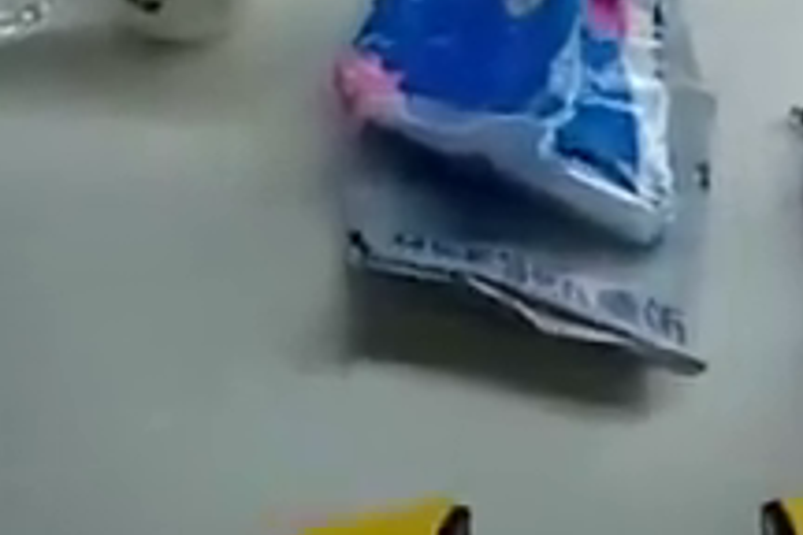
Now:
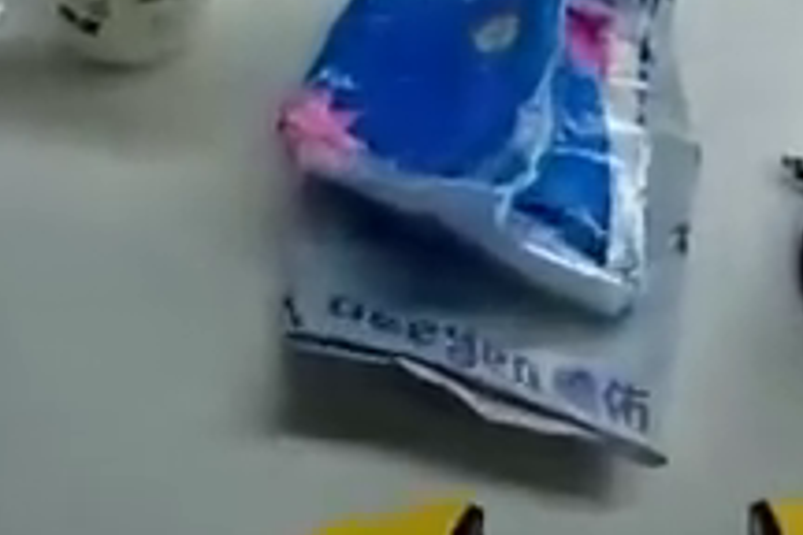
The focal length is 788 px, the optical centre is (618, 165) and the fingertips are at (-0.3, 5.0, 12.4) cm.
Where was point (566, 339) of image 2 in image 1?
[604, 266]
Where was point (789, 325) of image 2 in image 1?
out of view
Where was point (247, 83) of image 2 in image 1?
[293, 57]
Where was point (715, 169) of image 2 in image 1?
[729, 119]
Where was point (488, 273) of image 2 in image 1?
[532, 207]
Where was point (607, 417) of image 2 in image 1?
[648, 330]
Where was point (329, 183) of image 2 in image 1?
[384, 131]
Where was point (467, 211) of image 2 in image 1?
[513, 148]
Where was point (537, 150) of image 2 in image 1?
[570, 96]
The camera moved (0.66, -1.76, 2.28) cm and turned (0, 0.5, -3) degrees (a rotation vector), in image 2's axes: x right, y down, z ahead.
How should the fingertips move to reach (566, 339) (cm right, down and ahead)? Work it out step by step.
In image 1: (604, 266)
Lens distortion: small
Without the rotation = (604, 266) rotated by (0, -0.5, 3) degrees = (592, 265)
Shift in y = 265 - 339 = -74 px
Pixels from centre = 265 - 165 = 100 px
Depth = (focal length × move down - pixels from centre × move ahead) / shift = (788 × (-1.76) - 100 × 2.28) / (-74) = (-1386.88 - 228) / (-74) = -1614.88 / (-74) = 21.8 cm
Right of the camera = (x - centre x) × depth / focal length = (566 - 618) × 21.8 / 788 = -1.4 cm
Down from the camera = (y - centre y) × depth / focal length = (339 - 165) × 21.8 / 788 = 4.8 cm
Offset = (right, down, depth) - fingertips = (-1.4, 4.8, 21.8) - (-0.3, 5.0, 12.4) = (-1.1, -0.2, 9.4) cm
If I closed now, would that point be between the fingertips? no
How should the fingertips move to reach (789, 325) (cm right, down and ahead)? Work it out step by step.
In image 1: out of view, so can't triangulate
Estimated depth ≈ 26.8 cm
Right of the camera ≈ 6.0 cm
Down from the camera ≈ 5.6 cm
Offset = (right, down, depth) - fingertips = (6.0, 5.6, 26.8) - (-0.3, 5.0, 12.4) = (6.3, 0.6, 14.4) cm
If I closed now, would that point be between the fingertips? no
